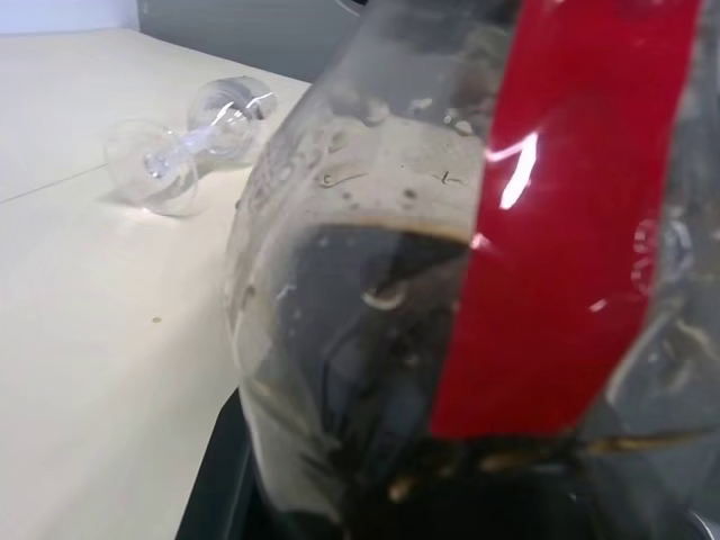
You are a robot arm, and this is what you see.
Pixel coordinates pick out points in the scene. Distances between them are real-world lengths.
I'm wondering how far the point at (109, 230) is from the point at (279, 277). Approximately 9.8 inches
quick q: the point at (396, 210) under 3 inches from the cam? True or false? False
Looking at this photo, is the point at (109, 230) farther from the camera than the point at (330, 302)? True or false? True
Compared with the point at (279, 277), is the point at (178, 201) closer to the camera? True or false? False
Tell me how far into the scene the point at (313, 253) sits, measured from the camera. Approximately 4.6 inches
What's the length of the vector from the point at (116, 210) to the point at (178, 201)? Approximately 1.9 inches
